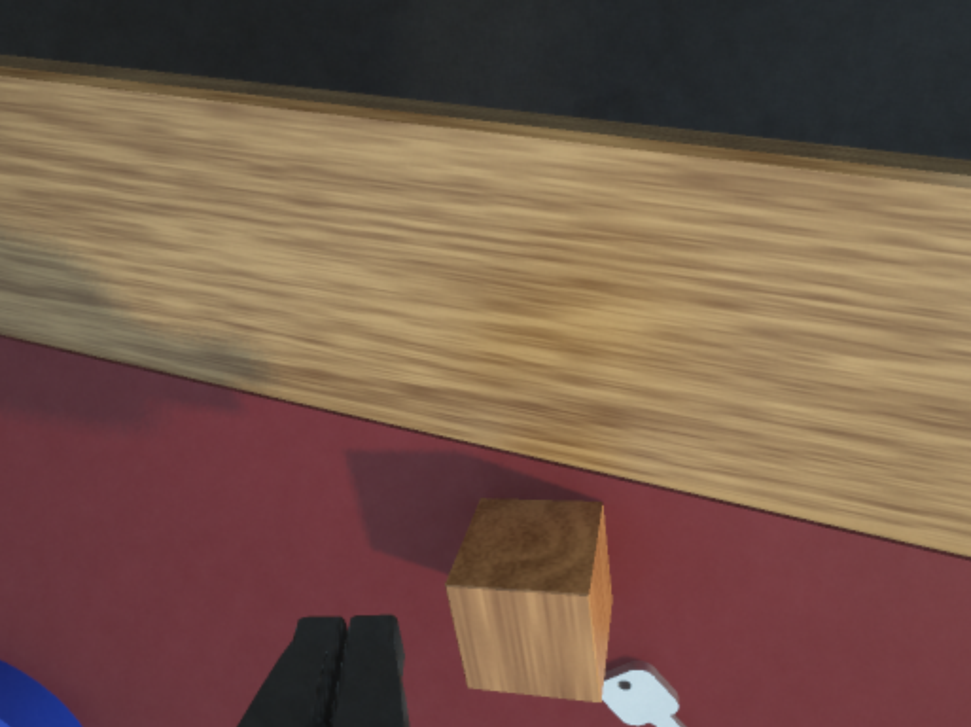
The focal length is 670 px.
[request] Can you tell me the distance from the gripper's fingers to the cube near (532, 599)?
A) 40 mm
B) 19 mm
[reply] A)
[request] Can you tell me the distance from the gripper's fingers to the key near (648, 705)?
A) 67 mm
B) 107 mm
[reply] B)
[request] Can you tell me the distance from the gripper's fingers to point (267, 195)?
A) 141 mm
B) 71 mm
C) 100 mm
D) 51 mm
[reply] C)
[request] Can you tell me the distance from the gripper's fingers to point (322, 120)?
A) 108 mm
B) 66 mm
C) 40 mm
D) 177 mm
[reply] A)
